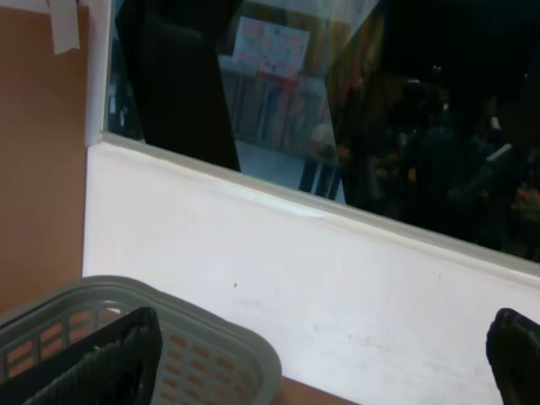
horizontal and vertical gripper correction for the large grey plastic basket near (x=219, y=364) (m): left by 0.128 / down by 0.326
